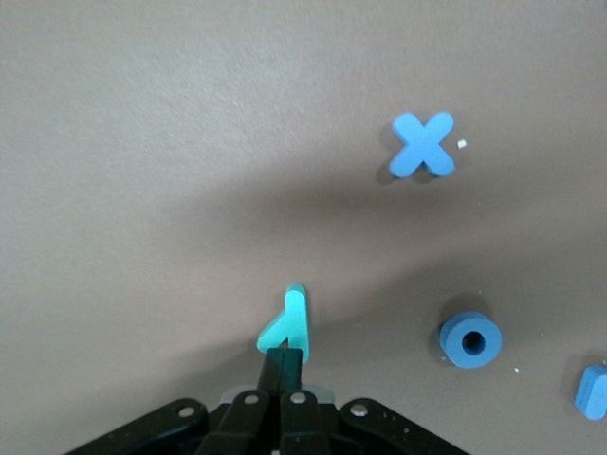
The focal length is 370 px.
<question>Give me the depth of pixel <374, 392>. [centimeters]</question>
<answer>17.3 centimeters</answer>
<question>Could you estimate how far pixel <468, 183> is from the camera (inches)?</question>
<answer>6.0 inches</answer>
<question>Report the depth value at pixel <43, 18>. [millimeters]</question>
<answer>139 millimeters</answer>
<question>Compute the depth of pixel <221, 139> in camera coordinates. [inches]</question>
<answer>5.9 inches</answer>
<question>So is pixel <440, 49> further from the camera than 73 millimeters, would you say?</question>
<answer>yes</answer>
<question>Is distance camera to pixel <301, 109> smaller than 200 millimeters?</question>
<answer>yes</answer>
